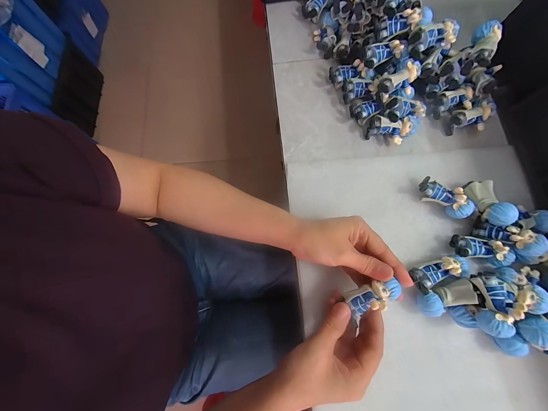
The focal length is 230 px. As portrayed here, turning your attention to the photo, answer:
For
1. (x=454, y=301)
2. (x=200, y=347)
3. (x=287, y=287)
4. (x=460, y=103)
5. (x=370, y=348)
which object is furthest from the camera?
(x=287, y=287)

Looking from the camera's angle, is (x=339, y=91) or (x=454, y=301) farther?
(x=339, y=91)

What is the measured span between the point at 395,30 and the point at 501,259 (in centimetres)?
30.0

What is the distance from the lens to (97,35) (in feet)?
4.361

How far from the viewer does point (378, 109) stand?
31.4 centimetres

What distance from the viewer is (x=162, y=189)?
29.1 cm

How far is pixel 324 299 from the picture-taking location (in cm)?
27.3

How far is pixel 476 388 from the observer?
0.255 metres

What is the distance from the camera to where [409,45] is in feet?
0.943

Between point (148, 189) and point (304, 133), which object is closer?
point (148, 189)

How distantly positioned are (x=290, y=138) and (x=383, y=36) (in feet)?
0.557

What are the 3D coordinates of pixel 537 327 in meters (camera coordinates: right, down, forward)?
(0.264, 0.122, 0.233)

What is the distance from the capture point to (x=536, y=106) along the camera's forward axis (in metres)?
0.289

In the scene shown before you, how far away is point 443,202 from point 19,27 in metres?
1.464

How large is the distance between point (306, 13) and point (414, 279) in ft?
1.348

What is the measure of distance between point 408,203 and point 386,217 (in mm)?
36

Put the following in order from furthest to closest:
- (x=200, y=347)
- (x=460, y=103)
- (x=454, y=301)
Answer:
(x=200, y=347) > (x=460, y=103) > (x=454, y=301)

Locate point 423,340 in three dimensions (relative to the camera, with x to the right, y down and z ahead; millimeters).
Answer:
(173, 156, 269)

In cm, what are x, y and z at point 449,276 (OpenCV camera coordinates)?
(20.3, 8.2, 26.8)

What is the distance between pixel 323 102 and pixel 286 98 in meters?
0.055

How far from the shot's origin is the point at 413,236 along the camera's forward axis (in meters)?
0.297

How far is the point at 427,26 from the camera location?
0.884 ft

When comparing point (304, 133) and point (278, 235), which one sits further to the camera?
point (304, 133)
